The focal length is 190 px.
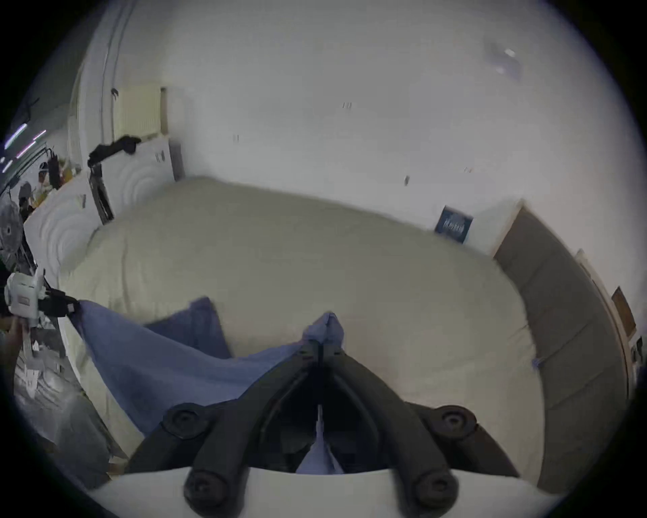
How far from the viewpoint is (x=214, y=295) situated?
415 millimetres

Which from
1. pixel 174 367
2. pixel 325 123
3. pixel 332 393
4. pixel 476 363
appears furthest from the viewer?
pixel 325 123

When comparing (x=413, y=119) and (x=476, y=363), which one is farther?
(x=413, y=119)

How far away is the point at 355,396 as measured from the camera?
60 millimetres

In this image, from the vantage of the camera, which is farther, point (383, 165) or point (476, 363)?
point (383, 165)

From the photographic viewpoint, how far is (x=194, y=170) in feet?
3.73

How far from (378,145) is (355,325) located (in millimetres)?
763

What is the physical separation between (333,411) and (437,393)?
37.1cm

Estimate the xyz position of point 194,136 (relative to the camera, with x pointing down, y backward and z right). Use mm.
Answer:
(-866, -964, -906)

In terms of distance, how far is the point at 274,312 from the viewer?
0.41 meters

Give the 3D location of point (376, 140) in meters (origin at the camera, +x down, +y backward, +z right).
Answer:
(-0.534, -0.736, 0.240)

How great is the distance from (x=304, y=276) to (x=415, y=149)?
2.397 ft

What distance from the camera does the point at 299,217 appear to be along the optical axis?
2.451 ft

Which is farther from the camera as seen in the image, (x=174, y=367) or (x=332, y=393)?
(x=174, y=367)

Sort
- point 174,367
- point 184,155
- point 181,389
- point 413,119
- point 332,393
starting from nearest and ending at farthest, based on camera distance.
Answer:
point 332,393 → point 181,389 → point 174,367 → point 413,119 → point 184,155

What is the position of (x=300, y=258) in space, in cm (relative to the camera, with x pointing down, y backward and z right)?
(-0.2, -55.5, -6.6)

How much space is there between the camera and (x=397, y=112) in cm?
62.6

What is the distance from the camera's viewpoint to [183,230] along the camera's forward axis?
0.59 metres

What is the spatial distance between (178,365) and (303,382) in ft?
1.09

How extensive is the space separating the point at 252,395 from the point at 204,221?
2.519 feet

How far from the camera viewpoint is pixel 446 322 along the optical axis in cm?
42.0

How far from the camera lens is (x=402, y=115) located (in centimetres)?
62.8

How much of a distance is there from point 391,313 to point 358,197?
26.09 inches
